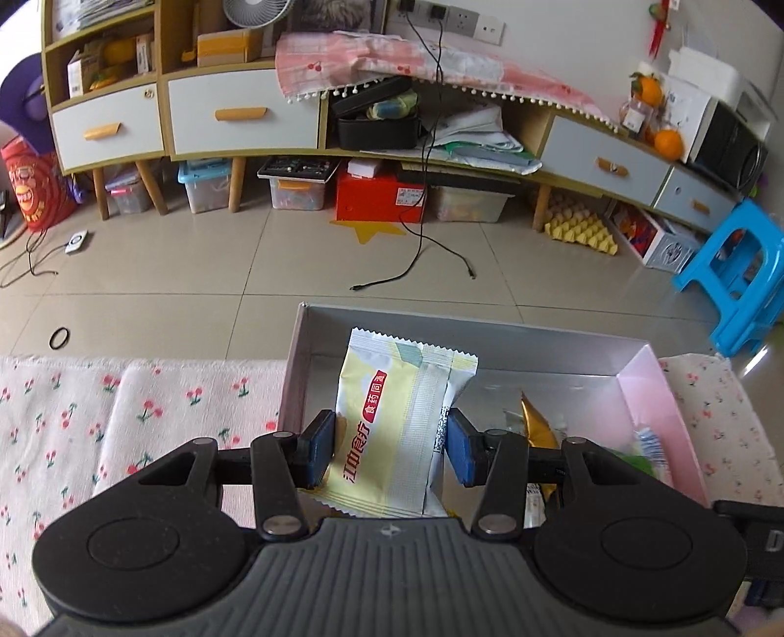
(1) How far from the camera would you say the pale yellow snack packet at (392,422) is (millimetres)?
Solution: The camera is 136 mm from the pale yellow snack packet at (392,422).
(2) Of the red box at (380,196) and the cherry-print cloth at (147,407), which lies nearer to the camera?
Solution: The cherry-print cloth is in front.
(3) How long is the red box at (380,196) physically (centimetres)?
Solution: That's around 21.7 cm.
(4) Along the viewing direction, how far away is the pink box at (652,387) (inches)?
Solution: Somewhere near 8.5 in.
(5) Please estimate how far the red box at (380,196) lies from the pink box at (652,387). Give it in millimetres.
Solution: They're about 778 mm apart.
